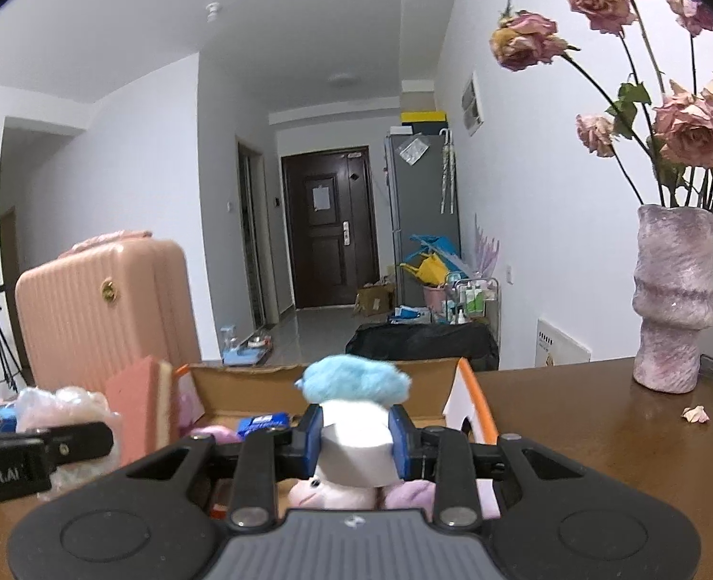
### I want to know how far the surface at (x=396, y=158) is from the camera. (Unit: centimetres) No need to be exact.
~280 centimetres.

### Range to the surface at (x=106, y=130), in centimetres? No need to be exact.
~244 centimetres.

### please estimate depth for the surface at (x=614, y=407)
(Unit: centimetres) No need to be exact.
~32 centimetres.

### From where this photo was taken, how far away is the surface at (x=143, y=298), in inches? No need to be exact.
~15 inches.

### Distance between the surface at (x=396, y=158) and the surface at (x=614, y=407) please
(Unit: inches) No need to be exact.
~109 inches.

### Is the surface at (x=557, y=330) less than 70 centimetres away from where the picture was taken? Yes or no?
No.

